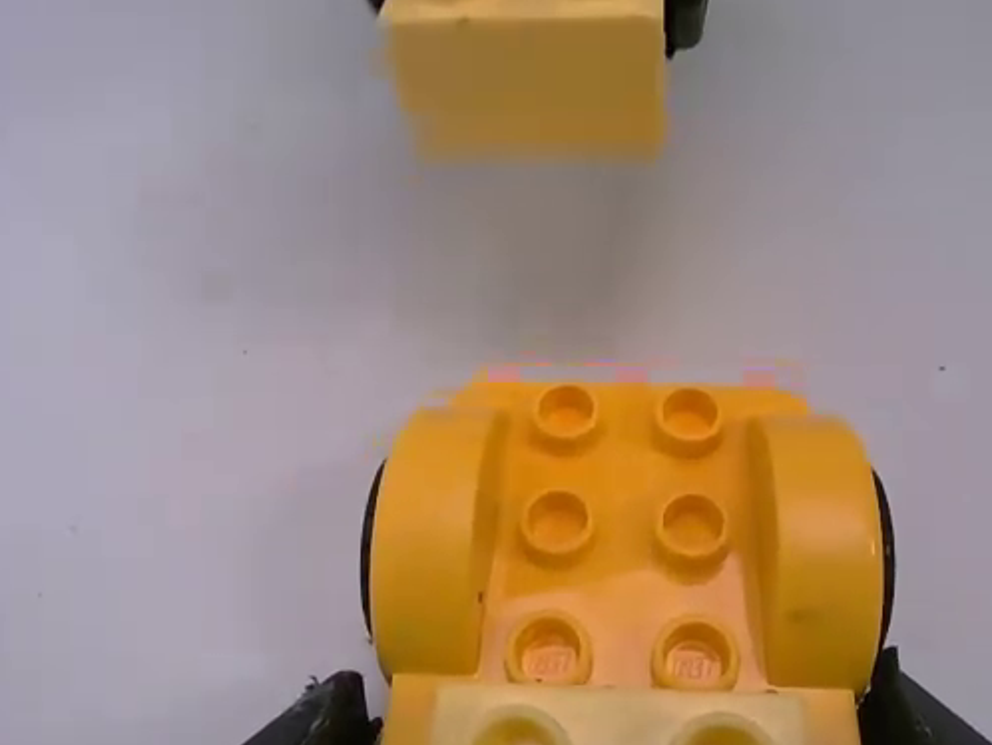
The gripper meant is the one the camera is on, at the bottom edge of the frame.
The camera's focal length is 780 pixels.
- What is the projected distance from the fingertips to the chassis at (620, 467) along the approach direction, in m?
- That'd be 0.02 metres.
